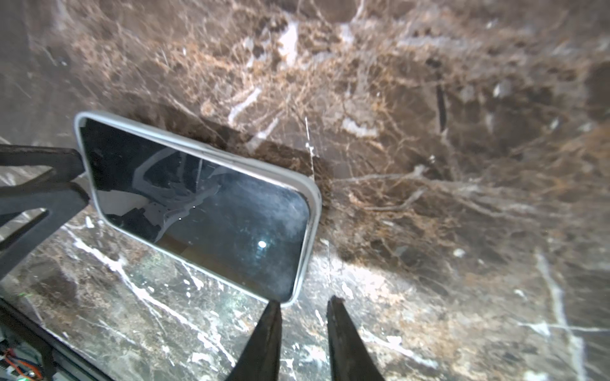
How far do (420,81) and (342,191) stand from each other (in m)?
0.053

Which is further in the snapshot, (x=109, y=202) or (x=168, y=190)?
(x=109, y=202)

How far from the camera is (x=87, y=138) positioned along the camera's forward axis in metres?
0.125

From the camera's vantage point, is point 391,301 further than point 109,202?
No

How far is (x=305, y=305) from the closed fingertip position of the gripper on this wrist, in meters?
0.037

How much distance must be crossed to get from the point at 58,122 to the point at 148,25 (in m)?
0.108

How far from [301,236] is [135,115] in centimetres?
12.2

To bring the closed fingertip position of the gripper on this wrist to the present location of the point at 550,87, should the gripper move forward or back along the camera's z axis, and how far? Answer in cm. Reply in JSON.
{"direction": "back", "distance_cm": 2.2}

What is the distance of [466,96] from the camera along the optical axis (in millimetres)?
80

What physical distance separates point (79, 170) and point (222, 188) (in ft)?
0.398

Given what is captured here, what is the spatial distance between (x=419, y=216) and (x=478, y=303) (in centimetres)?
4.7

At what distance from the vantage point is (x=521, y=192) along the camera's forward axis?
82 millimetres

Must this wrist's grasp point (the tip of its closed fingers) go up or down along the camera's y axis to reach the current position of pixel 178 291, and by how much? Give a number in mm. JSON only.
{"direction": "down", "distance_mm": 22}

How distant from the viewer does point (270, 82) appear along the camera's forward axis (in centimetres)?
10.0

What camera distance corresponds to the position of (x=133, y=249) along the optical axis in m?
0.164

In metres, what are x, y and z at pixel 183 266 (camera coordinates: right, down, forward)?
(-0.086, 0.051, 0.152)

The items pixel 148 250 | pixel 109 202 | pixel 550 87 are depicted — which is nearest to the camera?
pixel 550 87

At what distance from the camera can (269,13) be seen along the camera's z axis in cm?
9.3

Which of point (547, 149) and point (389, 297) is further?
point (389, 297)

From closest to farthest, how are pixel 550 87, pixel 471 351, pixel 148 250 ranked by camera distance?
pixel 550 87
pixel 471 351
pixel 148 250

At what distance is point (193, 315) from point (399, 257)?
15.6 centimetres

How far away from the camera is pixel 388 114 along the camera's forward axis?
89 millimetres

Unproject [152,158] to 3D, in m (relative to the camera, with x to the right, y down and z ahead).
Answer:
(-0.082, -0.015, 0.114)

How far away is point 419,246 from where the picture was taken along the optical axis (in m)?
0.099

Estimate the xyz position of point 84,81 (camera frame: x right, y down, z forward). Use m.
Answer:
(-0.139, -0.064, 0.134)

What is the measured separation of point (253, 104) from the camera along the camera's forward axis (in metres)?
0.106

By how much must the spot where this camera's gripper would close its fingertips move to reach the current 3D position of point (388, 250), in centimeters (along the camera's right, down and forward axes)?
(4.2, -2.3, 1.0)
